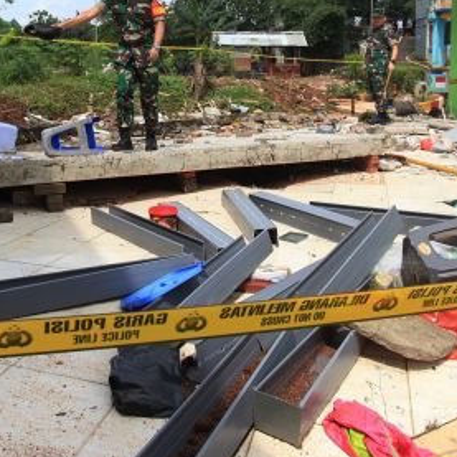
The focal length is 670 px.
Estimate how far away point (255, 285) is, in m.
3.88
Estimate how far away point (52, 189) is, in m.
5.53
